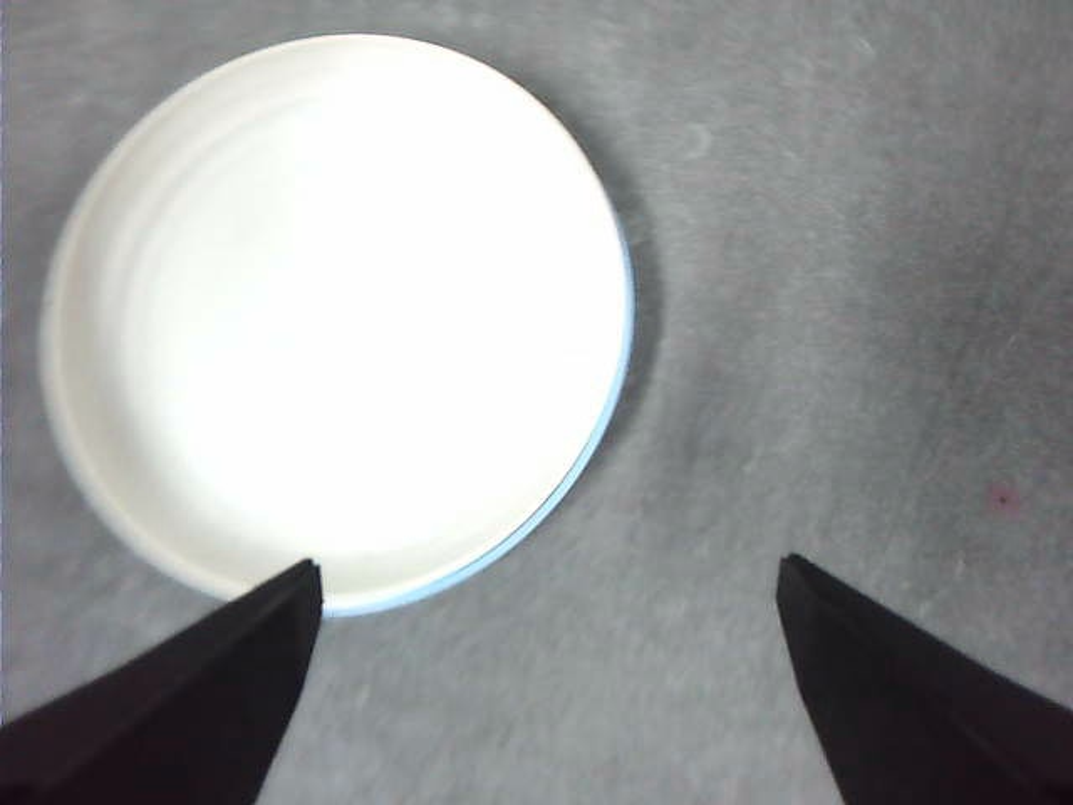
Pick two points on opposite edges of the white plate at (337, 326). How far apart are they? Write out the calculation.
True span ≈ 22.4 cm
Opposite edges: (50, 279), (626, 362)
Span in pixels = √((626 − 50)² + (362 − 279)²) = 582 px
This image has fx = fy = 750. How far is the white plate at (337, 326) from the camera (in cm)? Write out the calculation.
Distance from the camera = focal length × true span / span in pixels = 750 × 22.4 / 582 = 28.9 cm
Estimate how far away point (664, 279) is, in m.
0.285
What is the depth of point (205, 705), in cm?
8.8
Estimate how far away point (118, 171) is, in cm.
30.4
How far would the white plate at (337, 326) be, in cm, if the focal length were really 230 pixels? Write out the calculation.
Distance from the camera = focal length × true span / span in pixels = 230 × 22.4 / 582 = 8.9 cm
